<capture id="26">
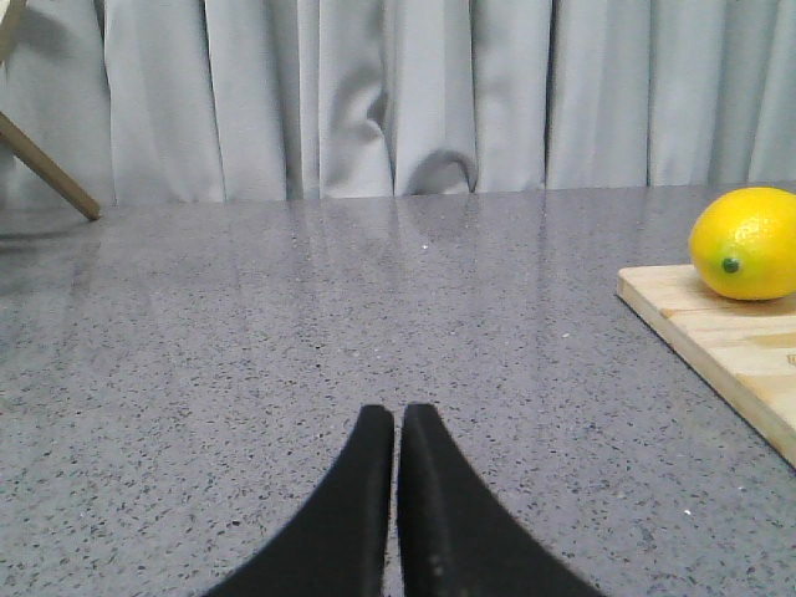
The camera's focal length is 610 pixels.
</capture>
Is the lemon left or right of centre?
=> right
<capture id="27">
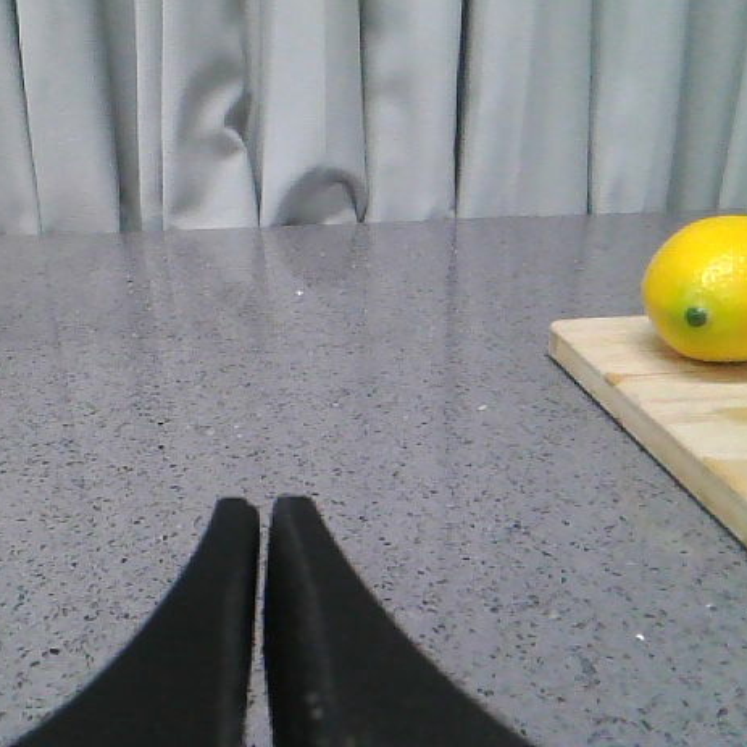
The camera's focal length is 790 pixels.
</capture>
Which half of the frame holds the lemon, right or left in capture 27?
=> right
